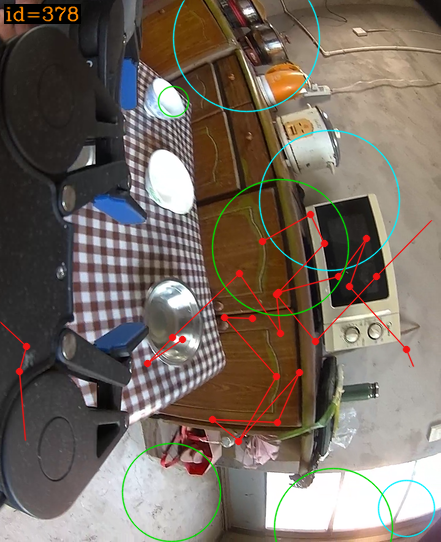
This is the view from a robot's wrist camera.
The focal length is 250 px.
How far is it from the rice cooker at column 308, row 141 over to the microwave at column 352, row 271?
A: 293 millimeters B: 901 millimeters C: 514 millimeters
C
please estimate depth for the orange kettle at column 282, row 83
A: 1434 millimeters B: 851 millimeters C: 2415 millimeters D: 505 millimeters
B
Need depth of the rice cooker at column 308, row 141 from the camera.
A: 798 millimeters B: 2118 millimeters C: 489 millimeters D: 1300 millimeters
A
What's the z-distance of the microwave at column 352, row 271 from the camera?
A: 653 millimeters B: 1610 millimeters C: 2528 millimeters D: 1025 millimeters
A
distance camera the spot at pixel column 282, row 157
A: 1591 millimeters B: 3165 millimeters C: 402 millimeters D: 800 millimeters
D
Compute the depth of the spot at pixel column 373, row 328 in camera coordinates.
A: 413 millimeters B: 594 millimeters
B
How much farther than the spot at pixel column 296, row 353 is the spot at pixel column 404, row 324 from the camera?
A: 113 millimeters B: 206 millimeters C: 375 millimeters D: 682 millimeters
B
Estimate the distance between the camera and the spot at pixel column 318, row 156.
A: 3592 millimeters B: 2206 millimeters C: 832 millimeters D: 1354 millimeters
C
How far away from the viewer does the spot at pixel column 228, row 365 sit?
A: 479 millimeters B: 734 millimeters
B
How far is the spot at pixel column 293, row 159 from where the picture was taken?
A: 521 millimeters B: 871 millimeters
B
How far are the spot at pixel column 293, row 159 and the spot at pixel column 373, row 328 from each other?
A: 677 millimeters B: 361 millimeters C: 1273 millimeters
A
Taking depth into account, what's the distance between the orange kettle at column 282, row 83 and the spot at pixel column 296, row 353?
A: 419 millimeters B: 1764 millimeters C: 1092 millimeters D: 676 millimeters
C
